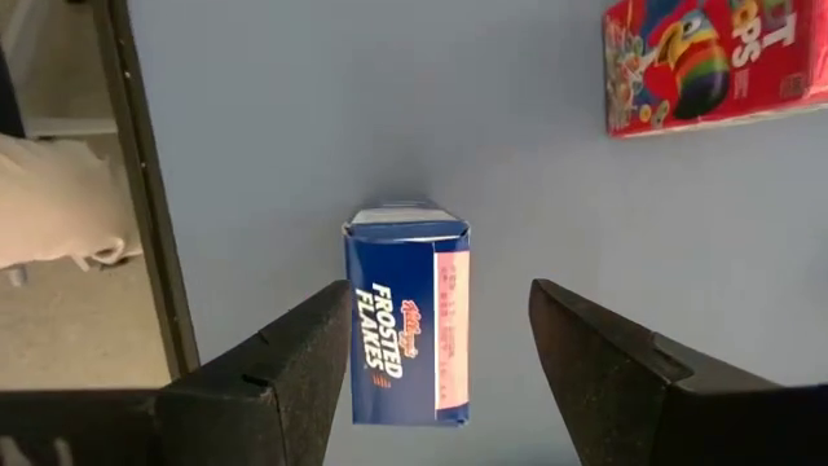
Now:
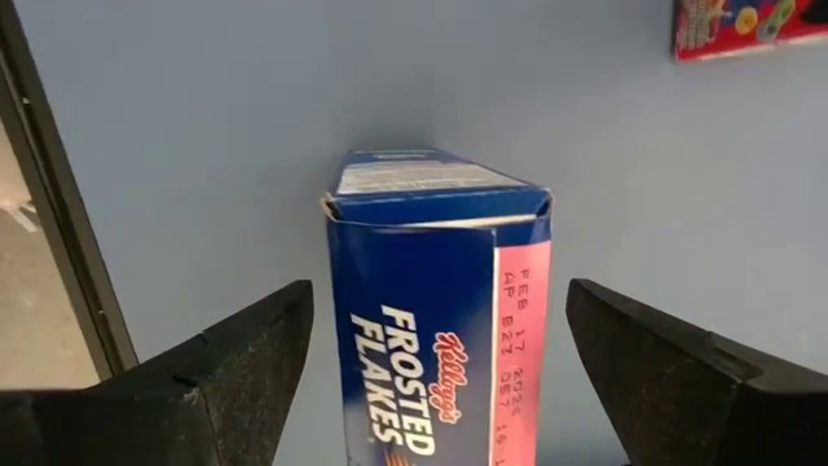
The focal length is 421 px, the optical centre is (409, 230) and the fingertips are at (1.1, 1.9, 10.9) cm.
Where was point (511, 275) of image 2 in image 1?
[445, 269]
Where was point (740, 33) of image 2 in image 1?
[642, 121]
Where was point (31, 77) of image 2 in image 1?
[150, 148]
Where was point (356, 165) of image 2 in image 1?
[369, 209]
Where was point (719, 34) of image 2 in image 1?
[631, 121]
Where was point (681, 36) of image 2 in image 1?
[611, 121]
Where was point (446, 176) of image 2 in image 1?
[418, 215]
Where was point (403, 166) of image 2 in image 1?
[397, 210]
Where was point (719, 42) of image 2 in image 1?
[632, 126]
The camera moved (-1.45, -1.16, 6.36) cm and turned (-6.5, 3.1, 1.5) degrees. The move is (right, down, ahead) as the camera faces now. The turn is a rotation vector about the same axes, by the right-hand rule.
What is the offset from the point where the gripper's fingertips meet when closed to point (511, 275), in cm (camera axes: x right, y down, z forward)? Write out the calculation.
In image 1: (445, 269)
Lens distortion: small
Without the rotation = (445, 269) rotated by (6.5, -3.1, -1.5) degrees = (422, 220)
Shift in x = 422 - 511 = -89 px
Pixels from centre = 422 - 409 = 13 px
Depth = (focal length * move right - pixels from centre * move ahead) / shift = (421 * (-1.45) - 13 * 6.36) / (-89) = (-610.45 - 82.68) / (-89) = -693.13 / (-89) = 7.8 cm
Right of the camera = (x - centre x) * depth / focal length = (511 - 409) * 7.8 / 421 = 1.9 cm
Down from the camera = (y - centre y) * depth / focal length = (275 - 230) * 7.8 / 421 = 0.8 cm
From the fingertips = (right, down, depth) - fingertips = (1.9, 0.8, 7.8) - (1.1, 1.9, 10.9) = (0.8, -1.1, -3.1) cm
Between the fingers? no
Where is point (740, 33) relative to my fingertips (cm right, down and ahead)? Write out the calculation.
In image 1: (642, 121)
Lens distortion: small
Without the rotation = (642, 121) rotated by (6.5, -3.1, -1.5) degrees = (617, 66)
Shift in x = 617 - 740 = -123 px
Pixels from centre = 617 - 409 = 208 px
Depth = (focal length * move right - pixels from centre * move ahead) / shift = (421 * (-1.45) - 208 * 6.36) / (-123) = (-610.45 - 1322.88) / (-123) = -1933.33 / (-123) = 15.7 cm
Right of the camera: about 12.5 cm
Down from the camera: about -7.5 cm
From the fingertips = (right, down, depth) - fingertips = (12.5, -7.5, 15.7) - (1.1, 1.9, 10.9) = (11.4, -9.4, 4.8) cm
Between the fingers? no
